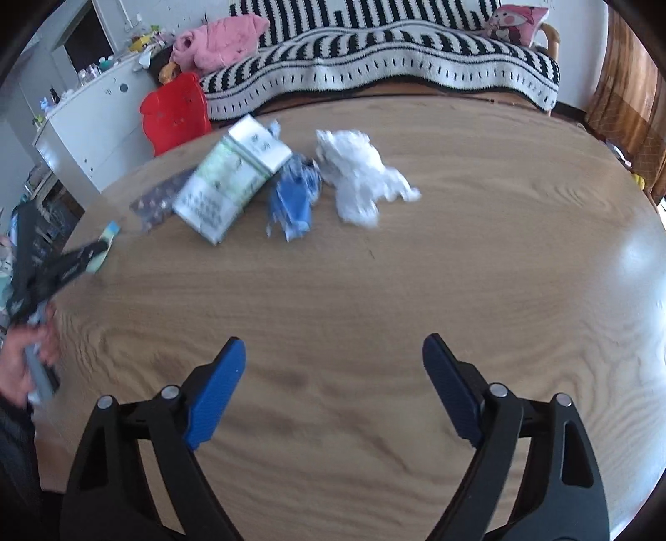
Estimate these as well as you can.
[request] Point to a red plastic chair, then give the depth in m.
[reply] [175, 110], 0.737 m
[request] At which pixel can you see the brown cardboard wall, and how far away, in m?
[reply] Not found
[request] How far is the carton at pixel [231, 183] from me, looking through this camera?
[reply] 0.173 m
